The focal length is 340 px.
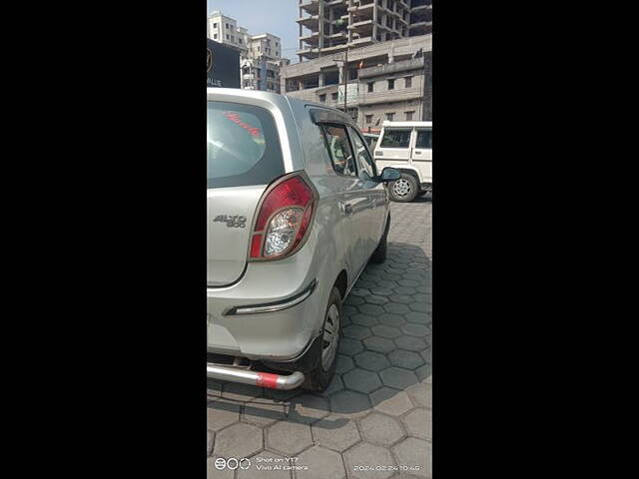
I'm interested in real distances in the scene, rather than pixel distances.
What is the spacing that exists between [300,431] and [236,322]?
2.14 ft

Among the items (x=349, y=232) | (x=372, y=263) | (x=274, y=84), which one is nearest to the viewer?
(x=349, y=232)

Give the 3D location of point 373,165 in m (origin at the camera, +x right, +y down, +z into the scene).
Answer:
(0.55, -0.75, 3.46)

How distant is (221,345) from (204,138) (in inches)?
35.5

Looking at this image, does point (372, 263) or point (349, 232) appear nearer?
point (349, 232)

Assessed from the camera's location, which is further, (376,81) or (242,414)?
(376,81)

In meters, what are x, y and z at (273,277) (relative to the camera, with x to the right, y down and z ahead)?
(-0.19, 0.16, 1.42)

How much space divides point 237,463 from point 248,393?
16.8 inches

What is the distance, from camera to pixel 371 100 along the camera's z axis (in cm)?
3831

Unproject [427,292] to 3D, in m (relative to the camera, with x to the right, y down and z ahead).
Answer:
(1.07, 0.53, 3.36)

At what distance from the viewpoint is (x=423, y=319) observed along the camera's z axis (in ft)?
9.23

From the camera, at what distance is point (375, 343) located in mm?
2443

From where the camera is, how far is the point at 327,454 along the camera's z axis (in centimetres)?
151

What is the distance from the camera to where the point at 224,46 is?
1.65m

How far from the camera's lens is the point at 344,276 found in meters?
2.15

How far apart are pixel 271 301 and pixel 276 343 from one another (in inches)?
7.6

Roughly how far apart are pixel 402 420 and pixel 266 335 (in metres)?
0.87

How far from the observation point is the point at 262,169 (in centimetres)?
149

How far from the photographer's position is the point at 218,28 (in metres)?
1.28

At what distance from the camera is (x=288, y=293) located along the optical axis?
143cm

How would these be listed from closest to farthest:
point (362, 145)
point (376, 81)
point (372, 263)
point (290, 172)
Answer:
point (290, 172) < point (362, 145) < point (372, 263) < point (376, 81)

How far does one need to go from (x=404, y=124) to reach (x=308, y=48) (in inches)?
2101
